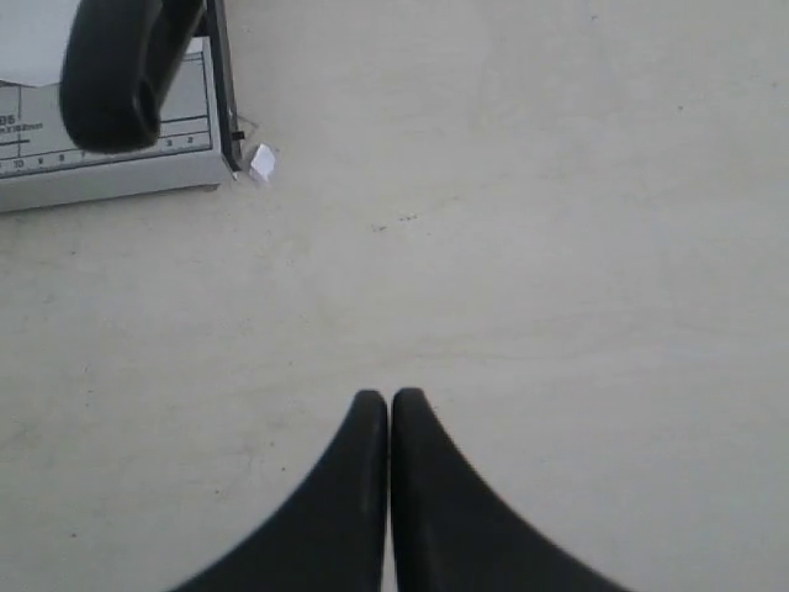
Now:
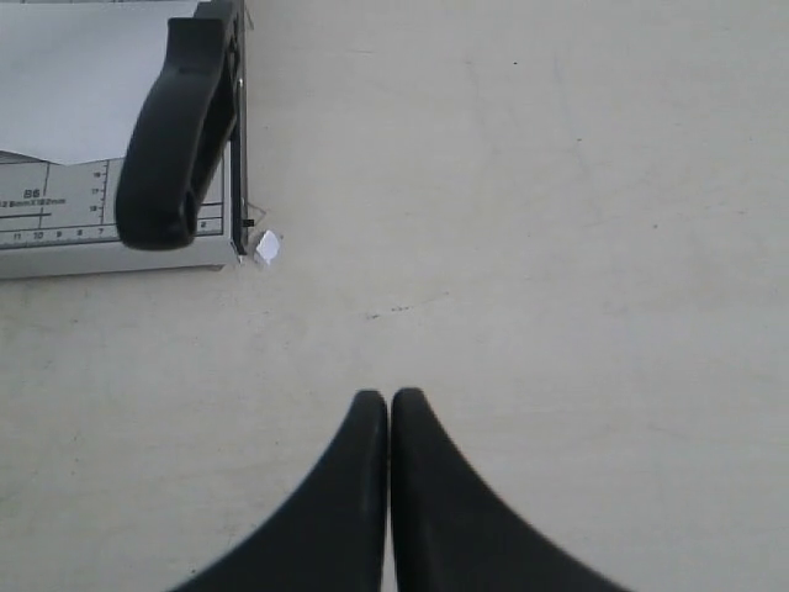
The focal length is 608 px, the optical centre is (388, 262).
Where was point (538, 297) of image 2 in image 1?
[554, 196]
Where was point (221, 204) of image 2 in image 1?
[206, 116]
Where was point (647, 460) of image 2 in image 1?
[674, 356]
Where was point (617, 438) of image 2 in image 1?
[641, 335]
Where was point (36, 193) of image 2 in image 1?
[11, 119]
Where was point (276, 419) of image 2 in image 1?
[287, 339]
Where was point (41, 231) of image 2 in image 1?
[21, 159]
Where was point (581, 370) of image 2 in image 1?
[602, 269]
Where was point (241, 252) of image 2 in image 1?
[234, 168]
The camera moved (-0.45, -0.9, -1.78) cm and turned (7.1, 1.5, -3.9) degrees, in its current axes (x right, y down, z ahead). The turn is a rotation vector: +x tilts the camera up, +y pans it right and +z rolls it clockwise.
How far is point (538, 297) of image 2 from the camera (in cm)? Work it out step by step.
Same point in image 1: (554, 196)
Lens distortion: small
Without the rotation = (554, 196) rotated by (-7.1, -1.5, 3.9) degrees = (538, 282)
Parallax in y = 282 − 297 = -15 px
Pixels from centre = 282 − 262 = 20 px
Depth = (focal length × move down − pixels from centre × move ahead) ÷ parallax = (608 × (-0.9) − 20 × (-1.78)) ÷ (-15) = (-547.2 − (-35.6)) ÷ (-15) = -511.6 ÷ (-15) = 34.1 cm
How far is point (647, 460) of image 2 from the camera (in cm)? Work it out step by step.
Same point in image 1: (674, 356)
Lens distortion: small
Without the rotation = (674, 356) rotated by (-7.1, -1.5, 3.9) degrees = (653, 453)
Parallax in y = 453 − 460 = -7 px, too small to triangulate
Estimated depth ≈ 31.2 cm
